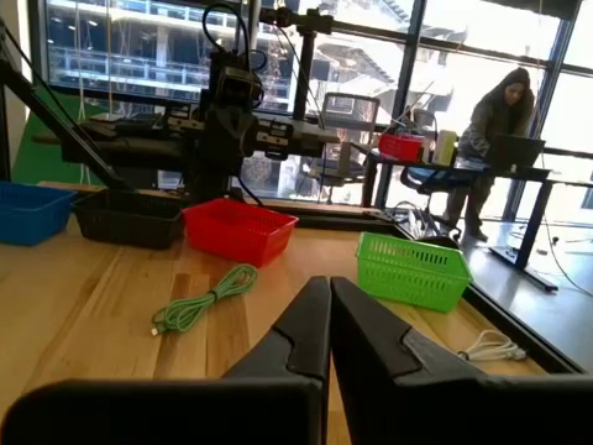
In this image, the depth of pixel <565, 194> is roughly 4.30 meters.
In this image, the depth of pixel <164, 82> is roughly 3.26 meters.
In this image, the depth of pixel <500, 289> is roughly 2.75 meters.
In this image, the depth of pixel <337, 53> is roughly 3.54 meters.
